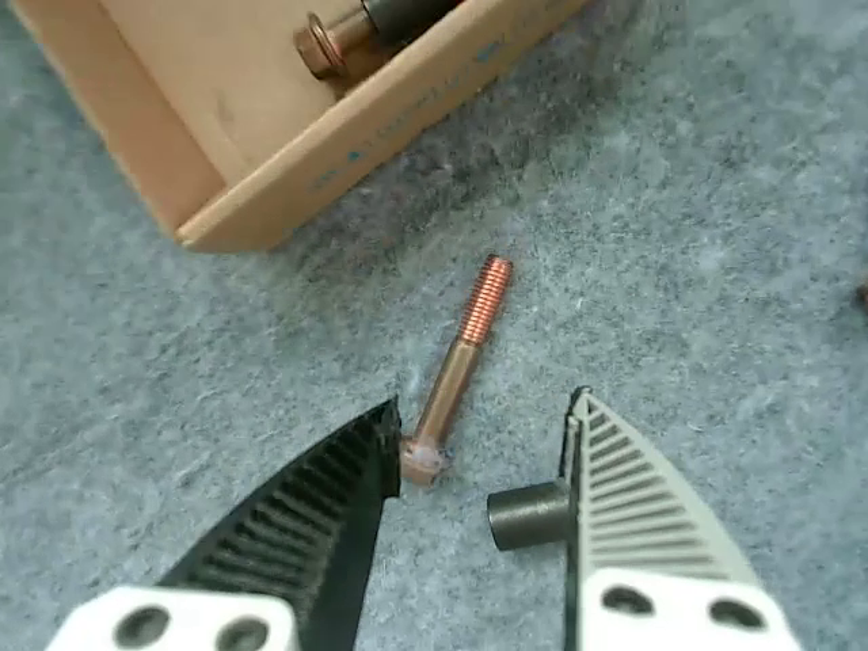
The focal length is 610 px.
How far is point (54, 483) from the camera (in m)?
0.230
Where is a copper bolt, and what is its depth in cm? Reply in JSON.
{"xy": [455, 373], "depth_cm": 18.9}
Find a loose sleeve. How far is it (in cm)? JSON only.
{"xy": [525, 517], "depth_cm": 18.3}
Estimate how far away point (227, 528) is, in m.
0.091
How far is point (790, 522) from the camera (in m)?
0.185
